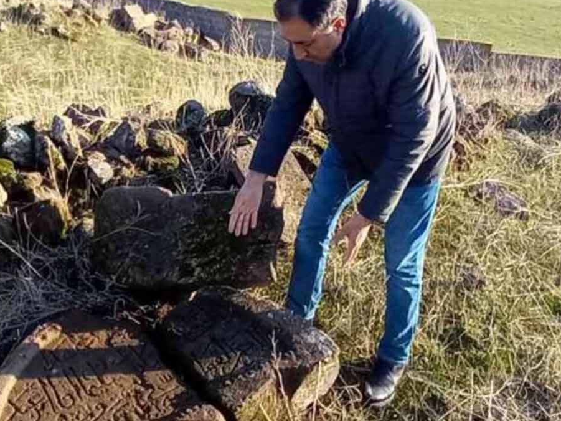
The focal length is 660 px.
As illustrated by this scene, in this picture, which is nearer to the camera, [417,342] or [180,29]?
[417,342]

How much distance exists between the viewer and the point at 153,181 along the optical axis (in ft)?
14.7

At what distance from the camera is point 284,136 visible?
346 centimetres

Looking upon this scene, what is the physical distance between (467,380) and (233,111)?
105 inches

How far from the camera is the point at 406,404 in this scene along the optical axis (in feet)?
12.0

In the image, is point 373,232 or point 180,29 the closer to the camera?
point 373,232

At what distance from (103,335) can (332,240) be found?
1.82 meters

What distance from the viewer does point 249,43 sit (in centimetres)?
1180

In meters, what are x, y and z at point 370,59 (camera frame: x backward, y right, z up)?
(-2.91, 0.39, 0.66)

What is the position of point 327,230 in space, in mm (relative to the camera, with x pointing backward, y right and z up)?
(-3633, 246, -107)

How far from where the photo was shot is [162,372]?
3.13 m

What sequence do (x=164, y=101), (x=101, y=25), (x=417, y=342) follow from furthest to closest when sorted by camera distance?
(x=101, y=25)
(x=164, y=101)
(x=417, y=342)

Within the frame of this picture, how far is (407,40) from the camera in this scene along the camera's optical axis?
286cm

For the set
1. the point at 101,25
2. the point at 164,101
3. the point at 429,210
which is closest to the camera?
the point at 429,210

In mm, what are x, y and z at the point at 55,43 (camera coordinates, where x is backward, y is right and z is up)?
(-9920, -3518, 2599)

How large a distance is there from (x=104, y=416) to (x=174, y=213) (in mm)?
1163

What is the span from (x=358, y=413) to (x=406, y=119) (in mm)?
1555

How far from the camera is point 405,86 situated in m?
2.90

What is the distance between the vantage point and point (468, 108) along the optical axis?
6.70 m

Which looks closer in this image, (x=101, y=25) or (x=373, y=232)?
(x=373, y=232)

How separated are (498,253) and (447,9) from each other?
97.7ft

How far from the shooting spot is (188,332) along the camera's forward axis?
3.32 metres

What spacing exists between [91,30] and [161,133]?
6927 mm
